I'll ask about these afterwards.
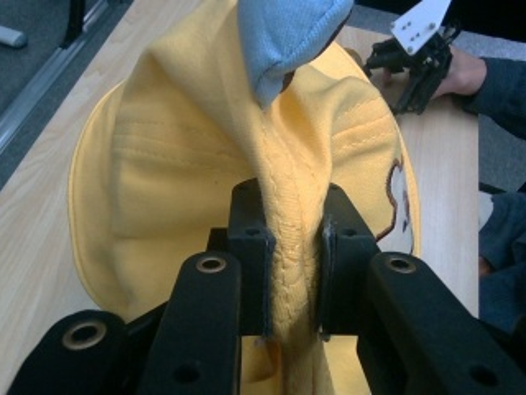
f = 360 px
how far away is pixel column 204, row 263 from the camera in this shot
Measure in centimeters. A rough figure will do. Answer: 8
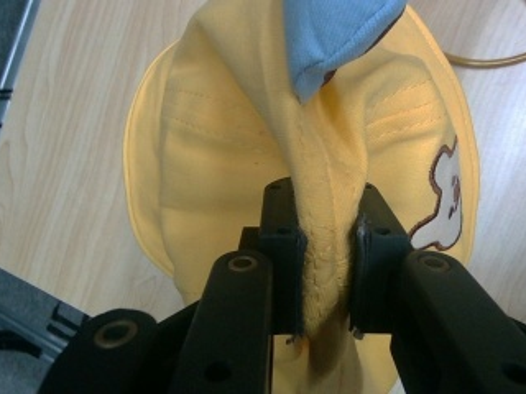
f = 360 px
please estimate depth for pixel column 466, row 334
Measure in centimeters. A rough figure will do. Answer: 5
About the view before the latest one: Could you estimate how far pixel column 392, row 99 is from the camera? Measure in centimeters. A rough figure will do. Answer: 55
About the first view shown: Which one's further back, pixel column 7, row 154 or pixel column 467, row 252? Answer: pixel column 7, row 154
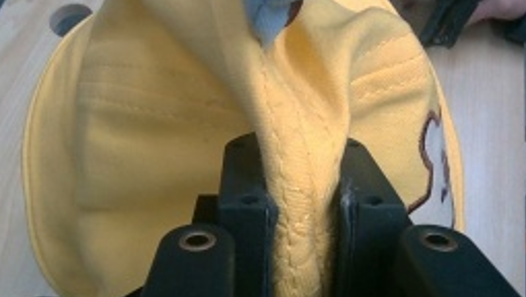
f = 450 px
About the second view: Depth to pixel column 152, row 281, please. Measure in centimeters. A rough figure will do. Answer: 33
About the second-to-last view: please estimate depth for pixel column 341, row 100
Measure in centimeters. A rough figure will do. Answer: 11
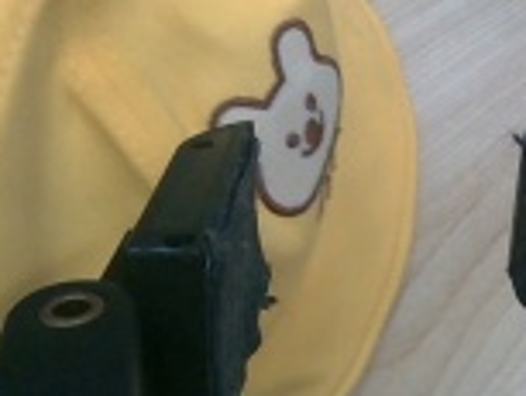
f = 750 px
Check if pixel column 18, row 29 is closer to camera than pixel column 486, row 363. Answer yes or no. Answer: Yes
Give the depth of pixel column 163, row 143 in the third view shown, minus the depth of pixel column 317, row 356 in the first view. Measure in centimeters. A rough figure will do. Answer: 6
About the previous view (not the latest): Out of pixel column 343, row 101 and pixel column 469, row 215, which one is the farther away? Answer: pixel column 469, row 215
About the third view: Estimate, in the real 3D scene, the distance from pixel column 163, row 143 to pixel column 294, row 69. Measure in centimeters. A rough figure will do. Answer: 6
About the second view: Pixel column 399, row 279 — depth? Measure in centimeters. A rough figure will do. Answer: 7
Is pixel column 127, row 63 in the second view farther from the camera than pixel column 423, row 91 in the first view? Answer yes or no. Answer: No
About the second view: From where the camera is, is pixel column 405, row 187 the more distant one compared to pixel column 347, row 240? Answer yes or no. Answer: Yes
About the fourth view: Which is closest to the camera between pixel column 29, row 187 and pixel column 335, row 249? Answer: pixel column 29, row 187
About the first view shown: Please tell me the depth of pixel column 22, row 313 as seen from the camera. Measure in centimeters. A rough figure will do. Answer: 38
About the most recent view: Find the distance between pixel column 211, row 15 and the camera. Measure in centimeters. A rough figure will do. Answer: 17
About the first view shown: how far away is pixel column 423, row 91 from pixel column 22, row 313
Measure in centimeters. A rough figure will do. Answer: 55
